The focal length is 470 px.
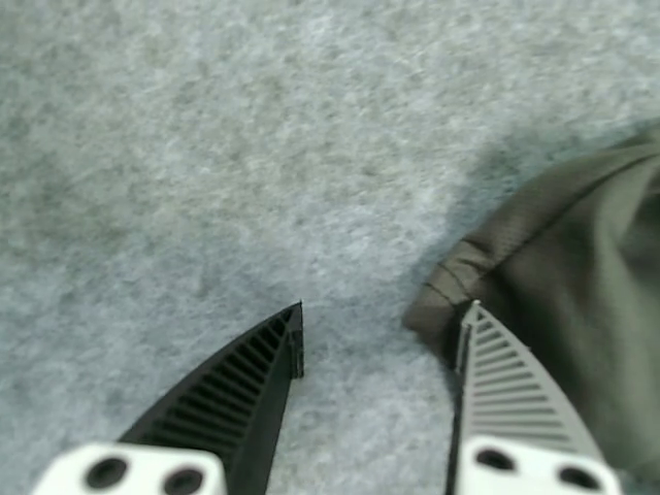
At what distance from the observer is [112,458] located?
0.073 meters

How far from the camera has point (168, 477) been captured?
0.071m
